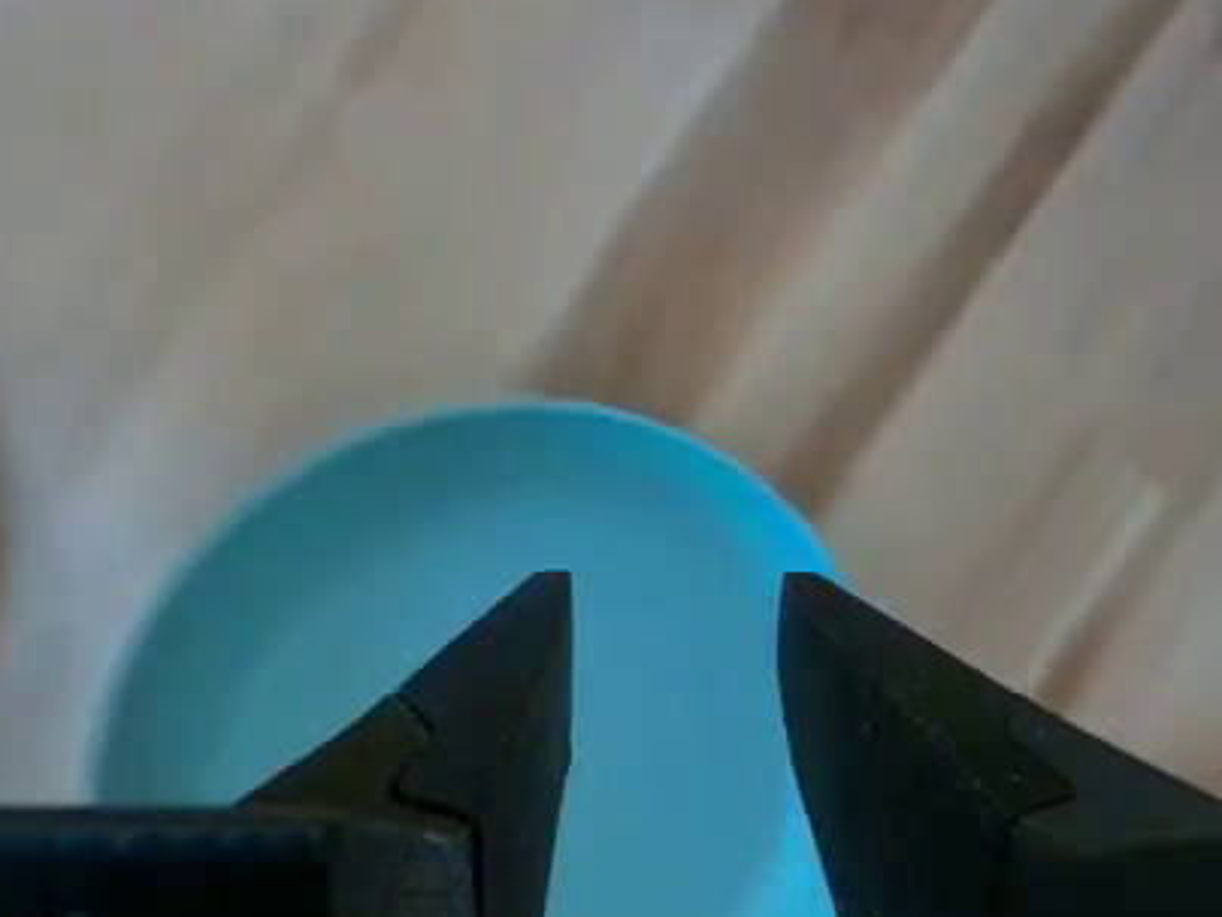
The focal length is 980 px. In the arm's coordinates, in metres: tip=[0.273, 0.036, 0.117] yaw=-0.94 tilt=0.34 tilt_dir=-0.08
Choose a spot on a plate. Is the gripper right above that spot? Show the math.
Plate: pixel (488, 494)
Where the gripper would land: (527, 480)
Gap right in the image: about -0.009 m
Gap up in the image: about -0.004 m
Image right, in the arm's axes = (cos(yaw), sin(yaw)) = (cos(-0.94), sin(-0.94)) = (0.590, -0.808)
Image up, in the arm's axes = (-sin(yaw), cos(yaw)) = (0.808, 0.590)
Move = gap right * image right + gap up * image up = -0.009 * (0.590, -0.808) + (-0.004) * (0.808, 0.590) = (-0.009, 0.005) m
Goal = tip + move = (0.273, 0.036) + (-0.009, 0.005) = (0.264, 0.041) m
Distance to move = sqrt((-0.009)^2 + 0.005^2) = 0.010 m
Lined up (within 0.02 m)? 0.010 < 0.02, so yes
